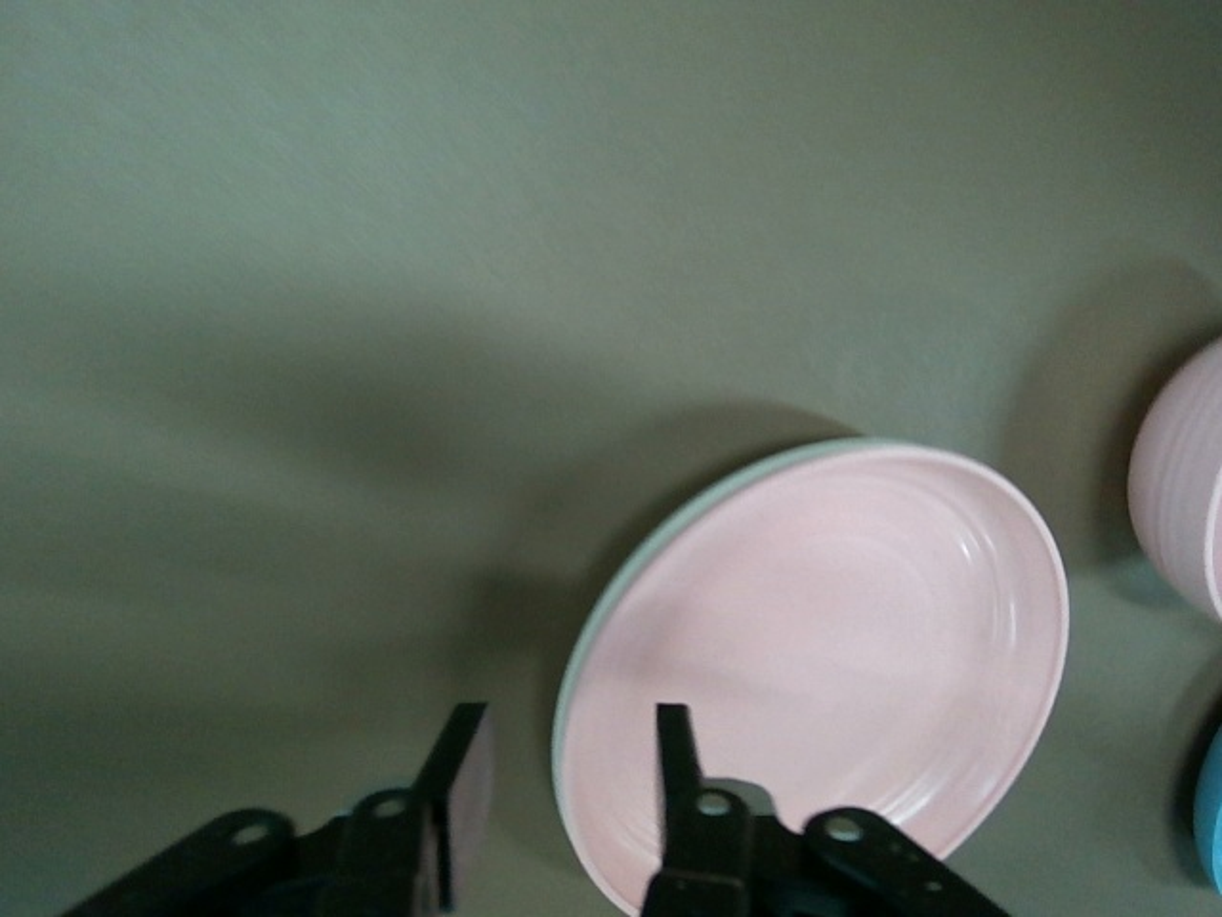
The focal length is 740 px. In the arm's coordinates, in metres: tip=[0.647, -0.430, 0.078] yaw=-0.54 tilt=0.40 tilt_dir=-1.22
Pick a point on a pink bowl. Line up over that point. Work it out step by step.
Pink bowl: at (1177, 449)
Spot straight below the gripper: (504, 580)
Offset right in the image ≈ 0.253 m
Offset up in the image ≈ 0.023 m
Image right, in the arm's axes = (cos(yaw), sin(yaw)) = (cos(-0.54), sin(-0.54)) = (0.858, -0.514)
Image up, in the arm's axes = (-sin(yaw), cos(yaw)) = (0.514, 0.858)
Move = offset right * image right + offset up * image up = 0.253 * (0.858, -0.514) + 0.023 * (0.514, 0.858) = (0.229, -0.110) m
Target = tip + move = (0.647, -0.430) + (0.229, -0.110) = (0.876, -0.540) m
Length of the move = sqrt(0.229^2 + (-0.110)^2) = 0.254 m
Lined up before the move (within 0.02 m)? 0.254 >= 0.02, so no
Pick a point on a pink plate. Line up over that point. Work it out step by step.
Pink plate: at (850, 606)
Spot straight below the gripper: (504, 580)
Offset right in the image ≈ 0.125 m
Offset up in the image ≈ -0.028 m
Image right, in the arm's axes = (cos(yaw), sin(yaw)) = (cos(-0.54), sin(-0.54)) = (0.858, -0.514)
Image up, in the arm's axes = (-sin(yaw), cos(yaw)) = (0.514, 0.858)
Move = offset right * image right + offset up * image up = 0.125 * (0.858, -0.514) + (-0.028) * (0.514, 0.858) = (0.093, -0.088) m
Target = tip + move = (0.647, -0.430) + (0.093, -0.088) = (0.740, -0.518) m
Length of the move = sqrt(0.093^2 + (-0.088)^2) = 0.128 m
Lined up before the move (within 0.02 m)? 0.128 >= 0.02, so no
